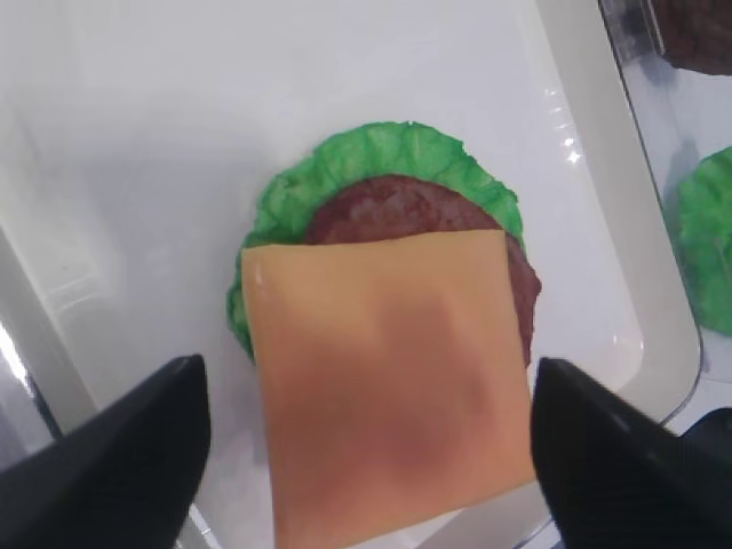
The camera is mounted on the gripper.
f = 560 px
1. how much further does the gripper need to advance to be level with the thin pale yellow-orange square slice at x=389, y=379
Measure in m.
Something like 0.018 meters.
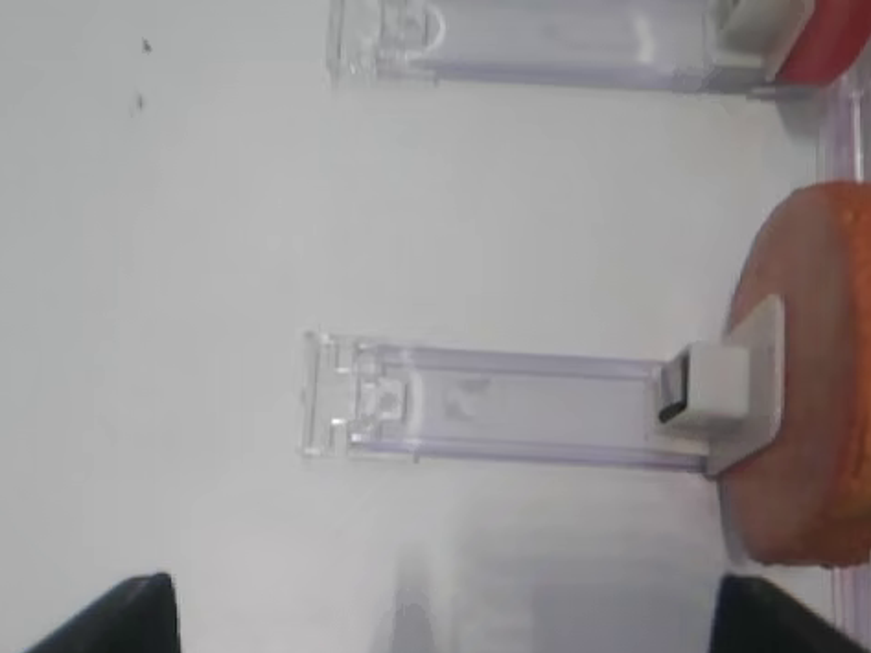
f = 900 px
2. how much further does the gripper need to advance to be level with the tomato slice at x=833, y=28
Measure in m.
Something like 0.184 meters.
